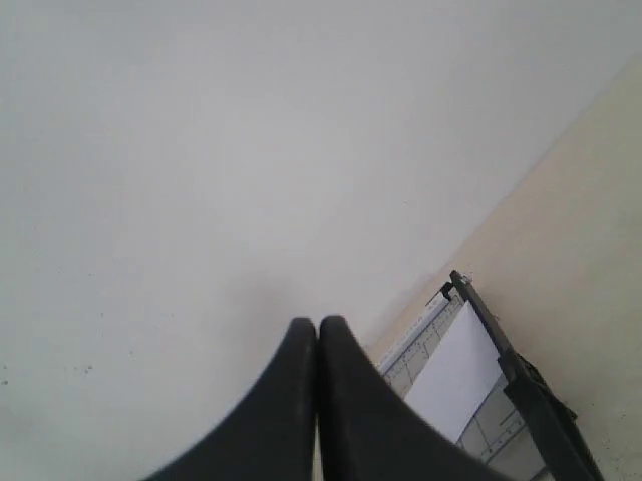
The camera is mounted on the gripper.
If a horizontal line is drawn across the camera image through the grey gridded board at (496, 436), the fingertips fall above it.
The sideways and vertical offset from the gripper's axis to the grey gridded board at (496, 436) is 0.129 metres right and 0.197 metres down.
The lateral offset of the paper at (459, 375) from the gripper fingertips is 0.127 metres right.
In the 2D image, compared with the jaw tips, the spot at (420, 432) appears lower.
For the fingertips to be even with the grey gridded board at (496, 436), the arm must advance 0.177 metres.
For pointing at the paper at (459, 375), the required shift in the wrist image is down.
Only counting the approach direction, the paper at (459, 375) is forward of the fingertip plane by 0.259 metres.
